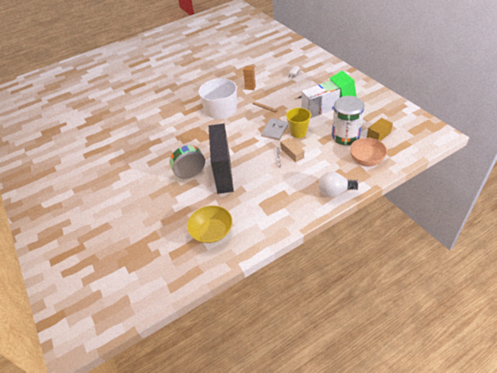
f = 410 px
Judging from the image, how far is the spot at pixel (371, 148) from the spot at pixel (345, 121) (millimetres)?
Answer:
Around 105 mm.
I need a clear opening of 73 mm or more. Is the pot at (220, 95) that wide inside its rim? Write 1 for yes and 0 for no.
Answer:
1
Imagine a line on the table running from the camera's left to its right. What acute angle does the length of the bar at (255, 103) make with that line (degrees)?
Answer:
Around 36°.
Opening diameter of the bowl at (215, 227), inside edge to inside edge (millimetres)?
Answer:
Around 97 mm.
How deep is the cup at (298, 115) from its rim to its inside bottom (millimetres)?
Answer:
Around 58 mm.
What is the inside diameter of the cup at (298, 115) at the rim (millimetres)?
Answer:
Around 60 mm.
